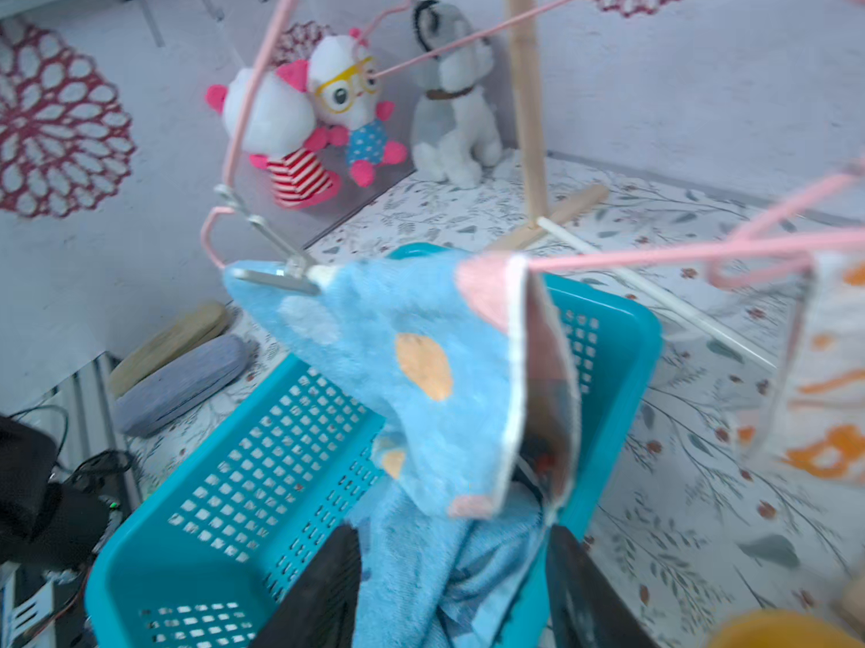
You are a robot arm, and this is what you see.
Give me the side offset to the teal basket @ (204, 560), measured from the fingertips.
That's 19.5 centimetres left.
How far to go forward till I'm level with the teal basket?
Approximately 13.0 centimetres.
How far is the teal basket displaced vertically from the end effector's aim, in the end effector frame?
Offset is 19.8 centimetres down.
